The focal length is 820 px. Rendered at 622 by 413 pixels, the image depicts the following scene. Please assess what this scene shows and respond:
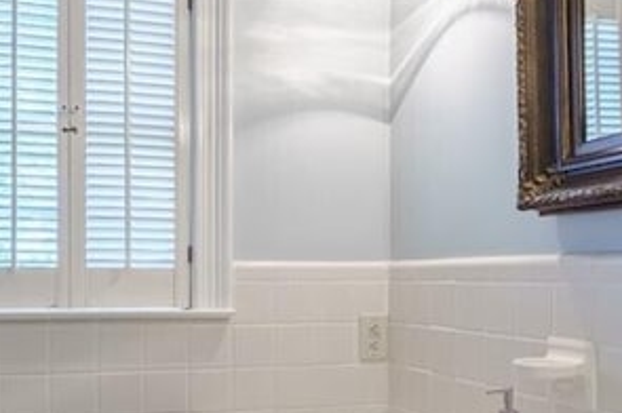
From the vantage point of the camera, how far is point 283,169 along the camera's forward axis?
2.19 m

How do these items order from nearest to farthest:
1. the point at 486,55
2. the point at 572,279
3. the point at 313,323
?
the point at 572,279 < the point at 486,55 < the point at 313,323

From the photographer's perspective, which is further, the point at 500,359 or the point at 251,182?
the point at 251,182

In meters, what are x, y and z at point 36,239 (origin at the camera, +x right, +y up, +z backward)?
(-0.66, -0.08, -1.97)

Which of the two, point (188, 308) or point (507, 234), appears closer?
point (507, 234)

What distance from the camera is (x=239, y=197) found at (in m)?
2.14

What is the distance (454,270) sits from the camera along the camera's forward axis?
1.94m

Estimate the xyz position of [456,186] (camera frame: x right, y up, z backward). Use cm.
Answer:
(34, 5, -195)

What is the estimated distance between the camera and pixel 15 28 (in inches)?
78.2

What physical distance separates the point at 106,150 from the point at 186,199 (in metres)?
0.24

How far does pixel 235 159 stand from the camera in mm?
2140

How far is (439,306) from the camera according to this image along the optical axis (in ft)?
6.56

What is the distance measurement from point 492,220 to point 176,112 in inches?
33.4

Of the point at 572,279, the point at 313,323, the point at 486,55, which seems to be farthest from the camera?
the point at 313,323

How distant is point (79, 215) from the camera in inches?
79.0

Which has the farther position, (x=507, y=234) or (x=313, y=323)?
(x=313, y=323)

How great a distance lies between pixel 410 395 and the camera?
2124 mm

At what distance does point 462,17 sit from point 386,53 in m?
0.39

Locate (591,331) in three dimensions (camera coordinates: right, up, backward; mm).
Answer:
(503, -226, -1481)

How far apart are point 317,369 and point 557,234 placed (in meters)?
0.84

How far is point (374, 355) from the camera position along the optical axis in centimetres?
224

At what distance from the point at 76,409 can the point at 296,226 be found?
73cm

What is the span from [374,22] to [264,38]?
326 millimetres
